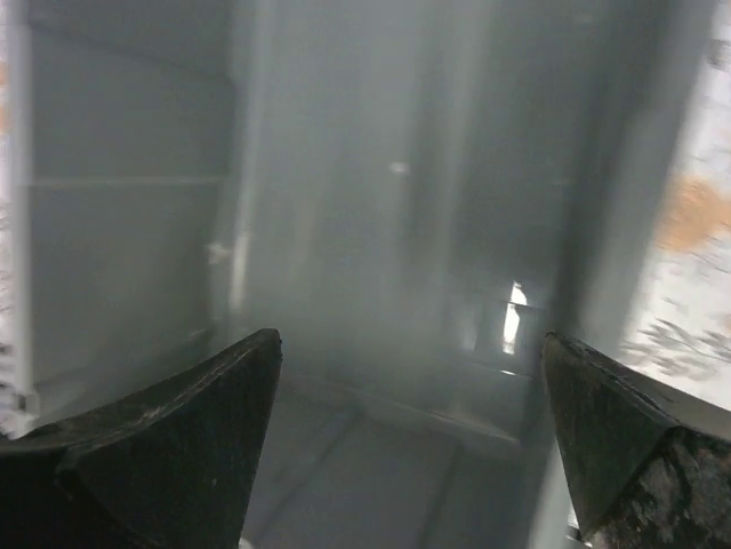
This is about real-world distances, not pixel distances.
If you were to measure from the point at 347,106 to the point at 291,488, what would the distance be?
255mm

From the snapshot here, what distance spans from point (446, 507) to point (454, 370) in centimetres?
10.0

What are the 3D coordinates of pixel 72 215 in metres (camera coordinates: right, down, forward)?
(-0.157, -0.032, 0.281)

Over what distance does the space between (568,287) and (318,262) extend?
186mm

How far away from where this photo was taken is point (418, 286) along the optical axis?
36.1 centimetres

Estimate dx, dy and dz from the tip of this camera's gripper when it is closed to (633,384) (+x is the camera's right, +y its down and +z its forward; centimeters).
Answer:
(4.0, 0.2, -5.6)

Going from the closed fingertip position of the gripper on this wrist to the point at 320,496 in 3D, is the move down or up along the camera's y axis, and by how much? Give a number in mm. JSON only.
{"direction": "down", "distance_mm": 109}

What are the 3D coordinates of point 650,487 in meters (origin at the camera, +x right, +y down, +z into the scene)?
(0.047, 0.035, 0.077)

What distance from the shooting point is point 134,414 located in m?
0.087

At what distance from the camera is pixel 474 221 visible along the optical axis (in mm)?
336

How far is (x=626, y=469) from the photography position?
0.282 feet

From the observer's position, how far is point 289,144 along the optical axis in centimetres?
37.9

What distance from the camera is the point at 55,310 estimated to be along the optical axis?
28.5cm

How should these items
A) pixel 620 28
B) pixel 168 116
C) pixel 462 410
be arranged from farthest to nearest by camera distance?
pixel 462 410 > pixel 168 116 > pixel 620 28

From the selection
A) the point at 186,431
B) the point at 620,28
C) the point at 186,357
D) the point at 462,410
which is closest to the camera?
the point at 186,431

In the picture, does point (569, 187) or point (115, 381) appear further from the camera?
point (115, 381)

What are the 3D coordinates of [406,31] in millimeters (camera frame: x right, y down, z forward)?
(28, -163, 330)

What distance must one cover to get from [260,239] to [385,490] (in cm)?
21.4

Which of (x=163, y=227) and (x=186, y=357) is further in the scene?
(x=186, y=357)

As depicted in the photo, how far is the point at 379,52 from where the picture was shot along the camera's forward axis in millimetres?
340

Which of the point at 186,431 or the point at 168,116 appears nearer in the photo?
the point at 186,431

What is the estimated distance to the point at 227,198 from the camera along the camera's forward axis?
41.1 centimetres

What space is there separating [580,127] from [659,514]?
10.81 inches

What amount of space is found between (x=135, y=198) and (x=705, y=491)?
0.326 meters

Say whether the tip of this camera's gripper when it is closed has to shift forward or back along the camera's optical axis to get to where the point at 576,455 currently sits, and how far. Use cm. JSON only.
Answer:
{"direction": "back", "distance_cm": 3.5}

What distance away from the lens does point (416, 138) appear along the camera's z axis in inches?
13.42

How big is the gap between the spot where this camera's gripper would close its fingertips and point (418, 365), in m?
0.231
